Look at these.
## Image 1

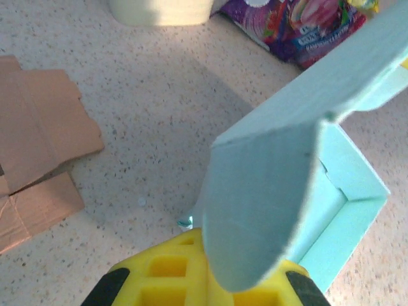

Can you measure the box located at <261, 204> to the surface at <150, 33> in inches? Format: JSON {"result_in": 11.1}
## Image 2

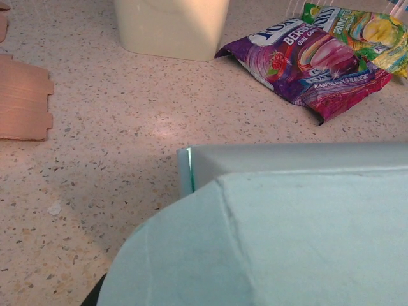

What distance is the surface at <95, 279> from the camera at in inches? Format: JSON {"result_in": 5.3}
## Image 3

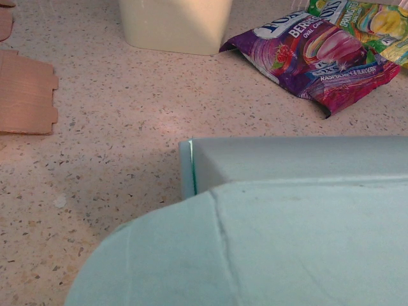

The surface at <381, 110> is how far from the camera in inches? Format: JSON {"result_in": 10.1}
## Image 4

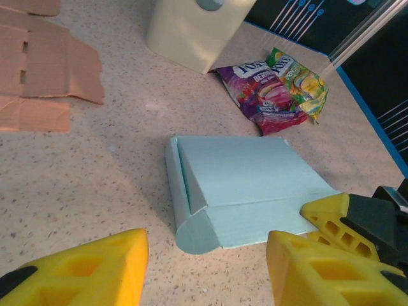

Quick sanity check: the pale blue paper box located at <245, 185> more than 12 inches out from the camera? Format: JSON {"result": false}
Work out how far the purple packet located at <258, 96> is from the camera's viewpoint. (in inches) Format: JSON {"result_in": 16.6}
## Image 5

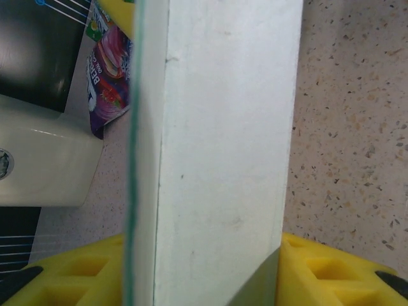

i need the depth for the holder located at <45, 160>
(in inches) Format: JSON {"result_in": 12.1}
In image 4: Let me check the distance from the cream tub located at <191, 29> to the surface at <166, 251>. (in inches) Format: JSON {"result_in": 11.8}
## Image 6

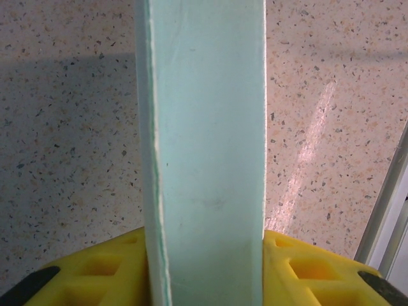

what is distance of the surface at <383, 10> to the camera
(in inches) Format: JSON {"result_in": 7.2}
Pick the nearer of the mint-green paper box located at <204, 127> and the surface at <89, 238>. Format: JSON {"result": "mint-green paper box located at <204, 127>"}
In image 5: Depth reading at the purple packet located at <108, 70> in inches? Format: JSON {"result_in": 12.1}
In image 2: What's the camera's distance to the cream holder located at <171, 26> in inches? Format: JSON {"result_in": 10.2}
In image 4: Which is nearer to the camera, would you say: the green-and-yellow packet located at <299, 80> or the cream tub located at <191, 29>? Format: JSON {"result": "cream tub"}
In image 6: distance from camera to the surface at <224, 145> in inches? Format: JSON {"result_in": 2.9}
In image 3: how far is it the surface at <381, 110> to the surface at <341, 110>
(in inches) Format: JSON {"result_in": 1.8}
